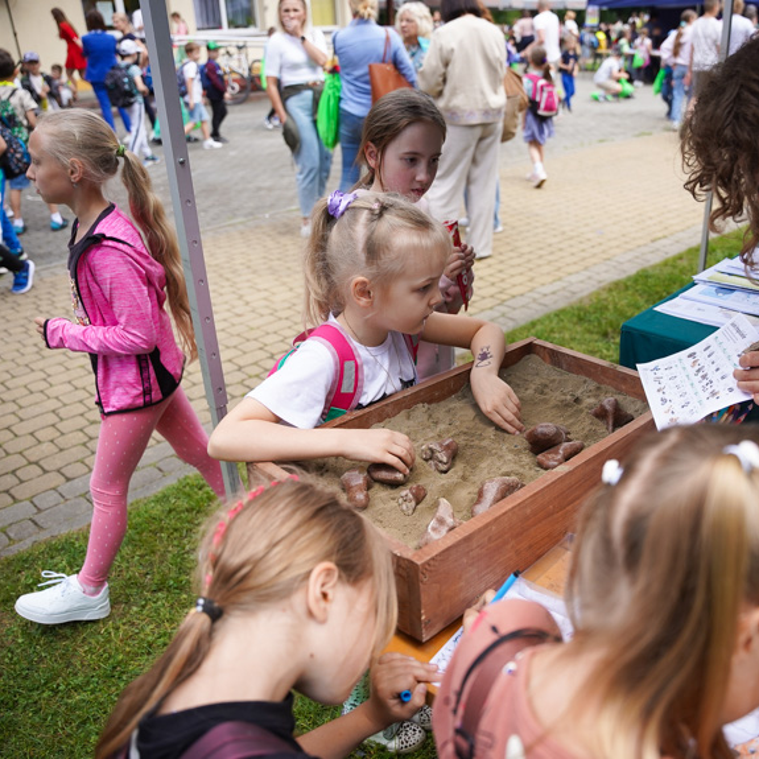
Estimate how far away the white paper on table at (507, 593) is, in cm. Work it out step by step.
Endpoints: (429, 660), (571, 624)
Actual size ≈ 30.0 cm
Size in the image = √((571 - 429)² + (660 - 624)²) = 146 px
Focal length ≈ 770 px
Depth = focal length × actual size / size in the image = 770 × 30.0 / 146 = 158.2 cm
